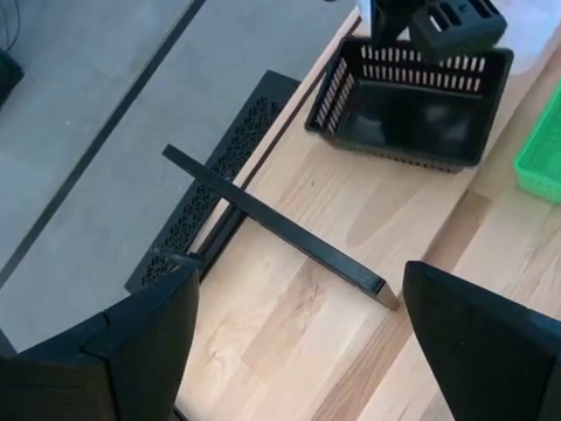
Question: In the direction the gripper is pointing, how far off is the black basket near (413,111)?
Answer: ~31.5 centimeters

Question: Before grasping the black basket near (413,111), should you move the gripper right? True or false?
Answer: true

